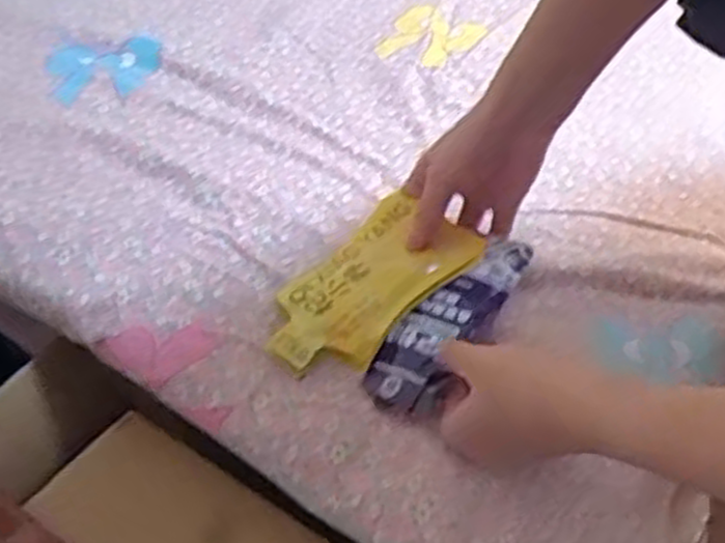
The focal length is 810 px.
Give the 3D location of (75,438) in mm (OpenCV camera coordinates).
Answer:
(-212, 124, 589)

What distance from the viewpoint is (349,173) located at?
66.2 cm

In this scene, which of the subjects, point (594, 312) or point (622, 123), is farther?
point (622, 123)

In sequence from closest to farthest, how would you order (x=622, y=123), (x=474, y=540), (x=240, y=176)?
(x=474, y=540)
(x=240, y=176)
(x=622, y=123)

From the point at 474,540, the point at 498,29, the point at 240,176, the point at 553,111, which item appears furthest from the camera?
the point at 498,29

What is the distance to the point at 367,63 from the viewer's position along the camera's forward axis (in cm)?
78.8

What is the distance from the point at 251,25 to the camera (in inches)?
32.51

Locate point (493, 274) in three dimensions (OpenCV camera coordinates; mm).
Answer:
(89, 2, 555)

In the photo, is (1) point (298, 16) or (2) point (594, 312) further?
(1) point (298, 16)

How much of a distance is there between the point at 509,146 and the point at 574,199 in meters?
0.160

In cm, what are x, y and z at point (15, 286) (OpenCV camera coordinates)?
(-25.0, 1.1, 57.2)

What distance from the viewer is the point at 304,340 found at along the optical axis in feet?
1.685

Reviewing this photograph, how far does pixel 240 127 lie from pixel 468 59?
0.244 m

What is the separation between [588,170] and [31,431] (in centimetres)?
49.4

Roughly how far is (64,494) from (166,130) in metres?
0.311

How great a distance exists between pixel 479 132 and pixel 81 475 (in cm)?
34.4

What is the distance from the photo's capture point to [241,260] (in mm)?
570

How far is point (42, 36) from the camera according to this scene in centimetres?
76.5

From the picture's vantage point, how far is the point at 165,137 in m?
0.666

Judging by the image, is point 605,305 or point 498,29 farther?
point 498,29

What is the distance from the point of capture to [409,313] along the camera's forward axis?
53.4 centimetres

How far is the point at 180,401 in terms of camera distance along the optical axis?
520 millimetres

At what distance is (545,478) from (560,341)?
110mm
